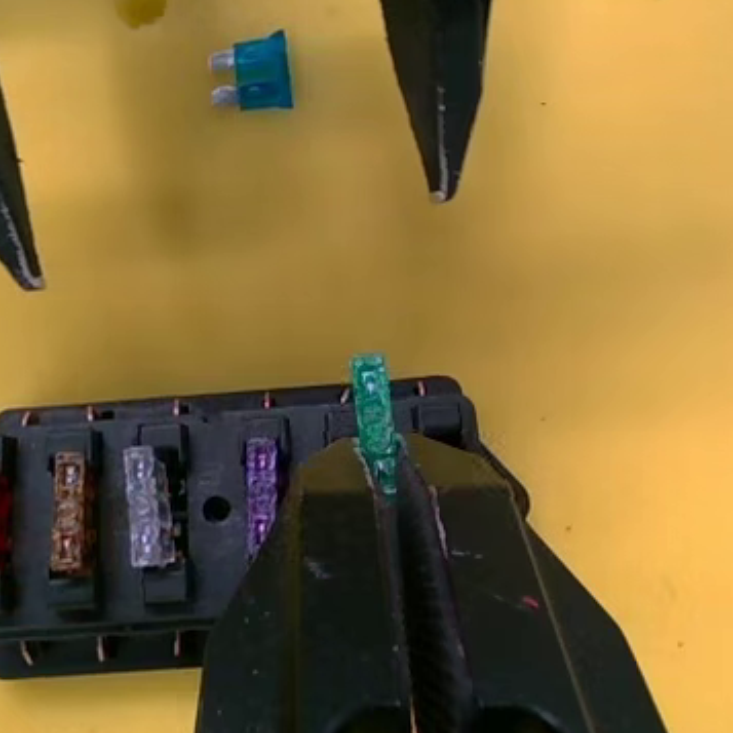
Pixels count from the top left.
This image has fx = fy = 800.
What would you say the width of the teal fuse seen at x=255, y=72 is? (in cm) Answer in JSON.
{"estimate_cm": 1.8}

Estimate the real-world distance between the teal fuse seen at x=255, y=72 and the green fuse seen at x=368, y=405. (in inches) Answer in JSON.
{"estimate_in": 4.2}

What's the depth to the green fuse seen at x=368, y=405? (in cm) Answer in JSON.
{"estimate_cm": 10.3}

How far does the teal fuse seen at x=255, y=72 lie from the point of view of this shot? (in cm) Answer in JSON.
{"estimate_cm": 17.8}

